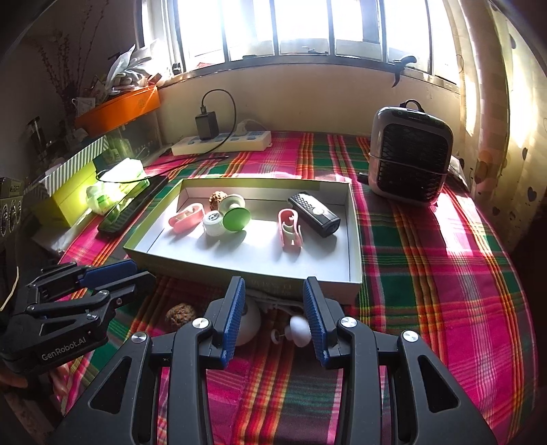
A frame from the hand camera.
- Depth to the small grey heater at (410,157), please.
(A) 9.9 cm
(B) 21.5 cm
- B
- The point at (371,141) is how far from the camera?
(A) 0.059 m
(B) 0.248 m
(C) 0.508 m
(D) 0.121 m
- B
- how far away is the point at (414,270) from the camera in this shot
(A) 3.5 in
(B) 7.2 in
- B
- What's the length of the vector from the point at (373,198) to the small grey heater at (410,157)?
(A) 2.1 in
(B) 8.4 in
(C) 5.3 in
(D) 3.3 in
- D
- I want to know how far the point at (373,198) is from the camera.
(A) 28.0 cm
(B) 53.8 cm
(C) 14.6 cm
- A
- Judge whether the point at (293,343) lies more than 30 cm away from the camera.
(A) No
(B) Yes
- A
